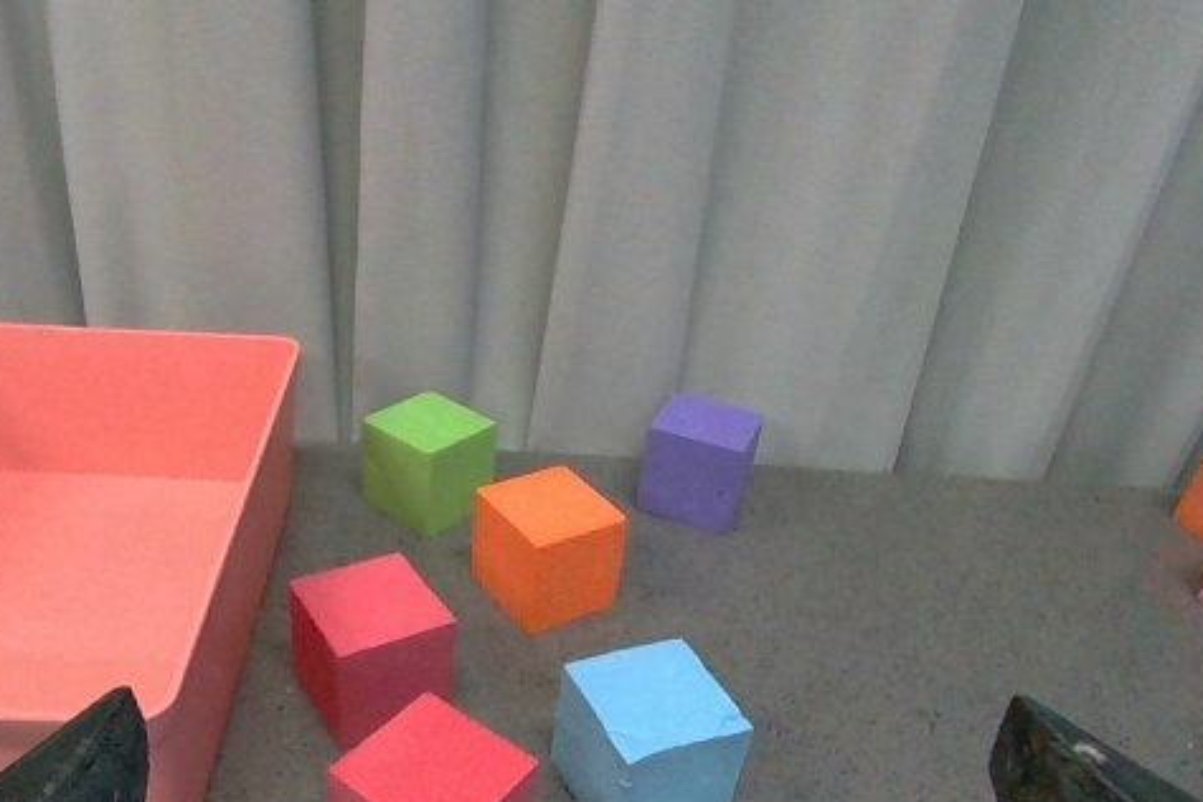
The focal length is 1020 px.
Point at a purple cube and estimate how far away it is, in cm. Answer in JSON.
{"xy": [704, 440], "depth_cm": 62.7}
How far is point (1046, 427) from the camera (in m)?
0.707
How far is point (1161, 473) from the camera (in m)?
0.733
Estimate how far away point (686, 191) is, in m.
0.618
